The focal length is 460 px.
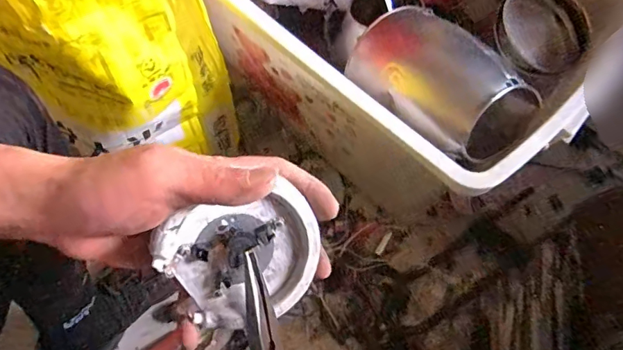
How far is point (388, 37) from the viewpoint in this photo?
0.54 m

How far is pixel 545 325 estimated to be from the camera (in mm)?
716

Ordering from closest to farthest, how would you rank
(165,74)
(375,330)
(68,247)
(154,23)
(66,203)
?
1. (66,203)
2. (68,247)
3. (154,23)
4. (165,74)
5. (375,330)

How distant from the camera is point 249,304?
26.5 cm

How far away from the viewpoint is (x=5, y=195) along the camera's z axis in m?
0.24

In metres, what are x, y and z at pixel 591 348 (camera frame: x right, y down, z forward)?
(0.413, 0.257, 0.696)

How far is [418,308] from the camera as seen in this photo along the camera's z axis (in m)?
0.71

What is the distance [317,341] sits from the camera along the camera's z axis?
0.70 meters

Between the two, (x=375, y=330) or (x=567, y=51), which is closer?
(x=567, y=51)

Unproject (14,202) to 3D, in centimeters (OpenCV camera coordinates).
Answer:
(-16.1, 1.5, 24.2)

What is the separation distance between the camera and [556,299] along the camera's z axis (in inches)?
28.88

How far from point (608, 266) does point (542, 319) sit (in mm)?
133

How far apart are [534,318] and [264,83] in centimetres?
54.4

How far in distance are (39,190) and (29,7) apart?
13.7 cm

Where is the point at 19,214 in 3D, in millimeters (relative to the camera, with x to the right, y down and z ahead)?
(-160, 22, 244)

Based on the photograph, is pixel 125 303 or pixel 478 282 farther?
pixel 478 282

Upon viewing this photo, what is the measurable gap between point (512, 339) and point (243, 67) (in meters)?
0.57

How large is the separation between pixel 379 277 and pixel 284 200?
1.622 feet

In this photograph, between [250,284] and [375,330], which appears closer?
[250,284]

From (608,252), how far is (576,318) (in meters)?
0.12

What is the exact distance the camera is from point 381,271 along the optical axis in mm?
730

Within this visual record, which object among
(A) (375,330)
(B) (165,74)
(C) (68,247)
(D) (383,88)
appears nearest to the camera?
(C) (68,247)

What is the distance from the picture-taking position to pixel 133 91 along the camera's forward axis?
15.67 inches
